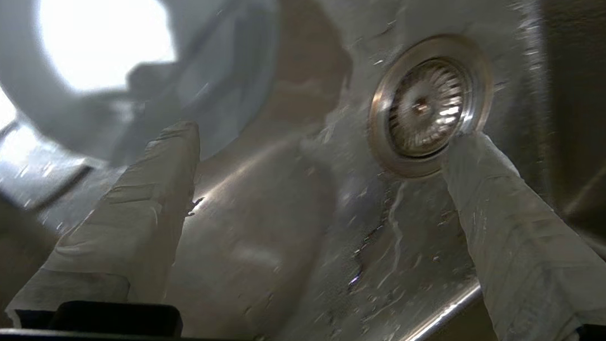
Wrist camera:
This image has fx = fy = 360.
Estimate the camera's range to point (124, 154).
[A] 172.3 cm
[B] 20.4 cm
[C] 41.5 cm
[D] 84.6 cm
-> [B]
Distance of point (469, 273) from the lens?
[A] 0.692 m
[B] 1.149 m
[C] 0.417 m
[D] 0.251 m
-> [C]
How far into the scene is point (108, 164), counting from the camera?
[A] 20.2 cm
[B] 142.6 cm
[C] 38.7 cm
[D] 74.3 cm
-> [A]
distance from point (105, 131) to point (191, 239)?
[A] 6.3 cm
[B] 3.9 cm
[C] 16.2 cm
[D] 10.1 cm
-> [D]
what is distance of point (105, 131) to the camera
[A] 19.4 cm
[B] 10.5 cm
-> [A]
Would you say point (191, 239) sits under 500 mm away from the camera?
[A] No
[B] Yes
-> [B]
